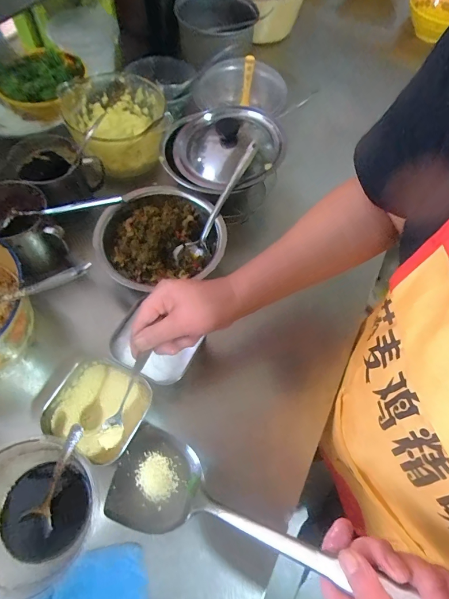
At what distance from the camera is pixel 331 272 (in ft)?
1.287

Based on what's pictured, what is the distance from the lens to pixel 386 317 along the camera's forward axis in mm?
356

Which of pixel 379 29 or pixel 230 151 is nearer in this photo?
pixel 230 151

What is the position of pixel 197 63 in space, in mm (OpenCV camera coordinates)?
(-65, -563, 810)

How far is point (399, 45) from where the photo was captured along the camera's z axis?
3.872ft

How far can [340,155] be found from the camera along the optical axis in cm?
134.6

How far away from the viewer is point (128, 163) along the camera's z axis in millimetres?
582

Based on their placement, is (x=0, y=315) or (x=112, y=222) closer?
(x=0, y=315)

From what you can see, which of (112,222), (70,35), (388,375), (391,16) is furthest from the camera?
(391,16)

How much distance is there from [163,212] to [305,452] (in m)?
0.635

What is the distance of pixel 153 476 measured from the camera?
36.8 cm

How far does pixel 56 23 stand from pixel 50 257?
0.470m

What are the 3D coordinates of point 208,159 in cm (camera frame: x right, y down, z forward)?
(-2.8, -24.2, 58.9)

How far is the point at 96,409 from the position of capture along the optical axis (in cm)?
43.9

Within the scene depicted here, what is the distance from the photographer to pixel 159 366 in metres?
0.445

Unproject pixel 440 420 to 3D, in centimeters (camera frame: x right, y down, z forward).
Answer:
(13.7, 7.6, 21.5)

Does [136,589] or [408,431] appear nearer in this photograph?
[408,431]

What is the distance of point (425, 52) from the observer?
1232 millimetres

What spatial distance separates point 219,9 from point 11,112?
51.3 cm

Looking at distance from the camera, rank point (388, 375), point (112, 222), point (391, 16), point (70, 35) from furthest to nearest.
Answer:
1. point (391, 16)
2. point (70, 35)
3. point (112, 222)
4. point (388, 375)

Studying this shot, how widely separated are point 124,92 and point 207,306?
0.496 meters

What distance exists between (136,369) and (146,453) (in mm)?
94

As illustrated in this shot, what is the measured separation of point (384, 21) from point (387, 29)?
0.093ft
